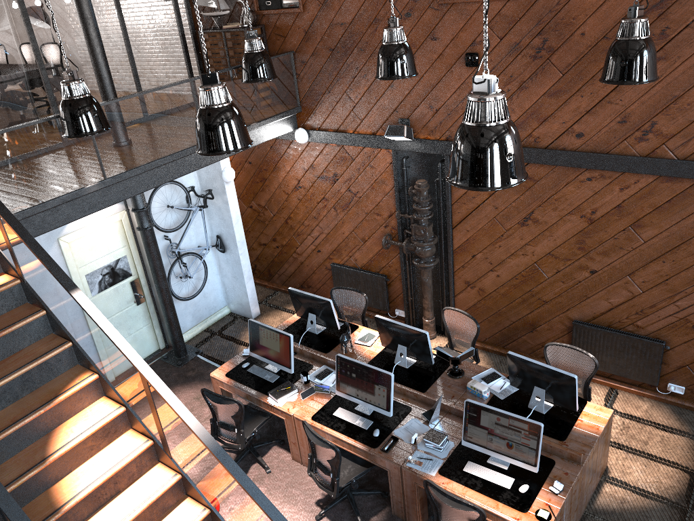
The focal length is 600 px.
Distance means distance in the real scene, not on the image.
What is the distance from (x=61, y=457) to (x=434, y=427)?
3367mm

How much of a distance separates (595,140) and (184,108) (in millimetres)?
4507

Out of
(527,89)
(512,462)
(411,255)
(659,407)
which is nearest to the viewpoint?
(512,462)

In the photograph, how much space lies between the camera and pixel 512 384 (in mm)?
6243

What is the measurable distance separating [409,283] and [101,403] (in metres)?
4.83

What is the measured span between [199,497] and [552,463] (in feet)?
10.1

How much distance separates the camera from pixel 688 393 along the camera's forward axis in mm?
6828

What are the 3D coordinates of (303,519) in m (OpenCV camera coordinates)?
(-0.43, 2.61, 6.06)

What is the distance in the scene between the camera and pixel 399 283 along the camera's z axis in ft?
28.7

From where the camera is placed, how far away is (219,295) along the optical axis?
972cm

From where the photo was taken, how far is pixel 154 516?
14.8 ft

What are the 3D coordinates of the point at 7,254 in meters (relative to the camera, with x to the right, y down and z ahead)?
(-2.76, -0.05, 4.88)

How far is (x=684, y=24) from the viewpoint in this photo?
5.38 m

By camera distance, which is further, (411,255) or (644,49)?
(411,255)

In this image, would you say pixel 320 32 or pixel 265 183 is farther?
pixel 265 183

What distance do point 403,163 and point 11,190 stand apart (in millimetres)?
4506

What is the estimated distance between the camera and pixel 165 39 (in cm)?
864

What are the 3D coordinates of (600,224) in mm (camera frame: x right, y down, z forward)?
(2787, -398, 6601)

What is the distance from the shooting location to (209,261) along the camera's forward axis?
941 cm

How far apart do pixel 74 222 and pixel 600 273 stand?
6436mm

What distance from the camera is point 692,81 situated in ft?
18.1

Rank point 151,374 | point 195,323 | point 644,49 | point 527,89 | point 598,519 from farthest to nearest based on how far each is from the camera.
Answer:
1. point 195,323
2. point 527,89
3. point 598,519
4. point 644,49
5. point 151,374

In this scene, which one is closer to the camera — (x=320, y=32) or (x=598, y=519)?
(x=598, y=519)
